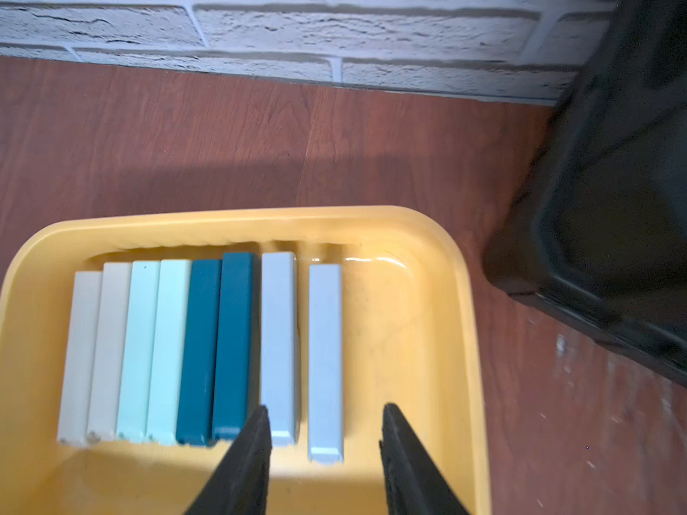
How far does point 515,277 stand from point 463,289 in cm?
4.0

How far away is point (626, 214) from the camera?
4.62 inches

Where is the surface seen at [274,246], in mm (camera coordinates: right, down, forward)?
(-62, -9, 261)

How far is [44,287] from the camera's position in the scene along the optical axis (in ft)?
0.795

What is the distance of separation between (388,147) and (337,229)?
4.43 inches

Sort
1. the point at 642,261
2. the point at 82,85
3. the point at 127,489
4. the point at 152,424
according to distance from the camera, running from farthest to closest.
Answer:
the point at 82,85 > the point at 127,489 > the point at 152,424 > the point at 642,261

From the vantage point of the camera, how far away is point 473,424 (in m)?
0.180

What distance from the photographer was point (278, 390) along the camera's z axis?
232 mm

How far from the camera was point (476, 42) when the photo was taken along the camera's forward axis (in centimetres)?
25.8

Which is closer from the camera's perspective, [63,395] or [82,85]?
[63,395]

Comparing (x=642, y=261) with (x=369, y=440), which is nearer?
(x=642, y=261)

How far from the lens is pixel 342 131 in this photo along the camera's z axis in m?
0.300

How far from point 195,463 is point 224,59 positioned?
0.372 meters

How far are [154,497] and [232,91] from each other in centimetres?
37.4

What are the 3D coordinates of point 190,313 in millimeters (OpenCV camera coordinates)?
(-129, 44, 243)

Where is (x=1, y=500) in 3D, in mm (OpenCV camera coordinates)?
(-262, 174, 215)

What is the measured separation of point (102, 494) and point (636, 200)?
0.413 m

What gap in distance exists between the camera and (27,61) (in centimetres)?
34.5

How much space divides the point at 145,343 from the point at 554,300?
29.5 cm

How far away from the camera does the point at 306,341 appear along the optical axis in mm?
267

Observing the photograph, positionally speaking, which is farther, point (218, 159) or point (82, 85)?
point (82, 85)

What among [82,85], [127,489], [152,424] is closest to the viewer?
[152,424]

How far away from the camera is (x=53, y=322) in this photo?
250 mm
